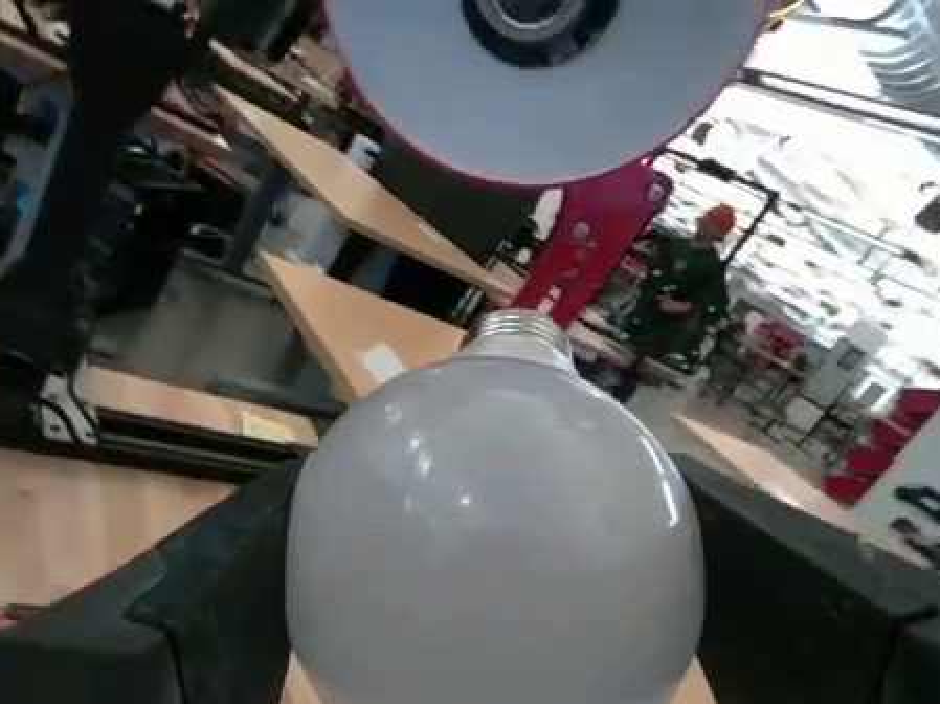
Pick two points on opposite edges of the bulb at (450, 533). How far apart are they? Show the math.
Actual size ≈ 5.2 cm
Edges: (289, 533), (698, 533)
Size in the image = 698 - 289 = 409 px
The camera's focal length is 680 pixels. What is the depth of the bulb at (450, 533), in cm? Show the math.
Depth = focal length * actual size / size in the image = 680 * 5.2 / 409 = 8.6 cm
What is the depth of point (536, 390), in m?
0.089
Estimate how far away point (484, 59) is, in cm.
20.8
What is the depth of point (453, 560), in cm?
7.9
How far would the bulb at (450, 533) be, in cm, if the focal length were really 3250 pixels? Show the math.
Depth = focal length * actual size / size in the image = 3250 * 5.2 / 409 = 41.3 cm
